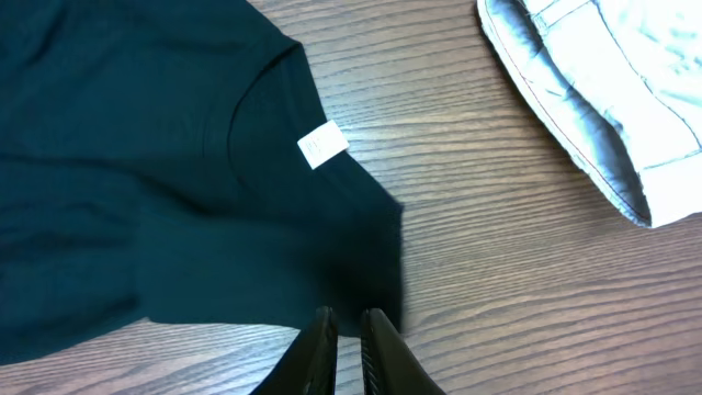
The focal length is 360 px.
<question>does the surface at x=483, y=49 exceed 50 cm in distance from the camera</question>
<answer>nope</answer>
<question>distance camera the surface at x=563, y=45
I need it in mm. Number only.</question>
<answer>266</answer>
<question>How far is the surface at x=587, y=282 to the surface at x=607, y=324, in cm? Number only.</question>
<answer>3.9</answer>
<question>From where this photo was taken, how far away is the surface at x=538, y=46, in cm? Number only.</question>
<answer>28.9</answer>
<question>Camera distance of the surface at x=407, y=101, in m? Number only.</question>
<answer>0.307</answer>
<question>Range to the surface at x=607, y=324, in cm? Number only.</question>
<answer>30.4</answer>
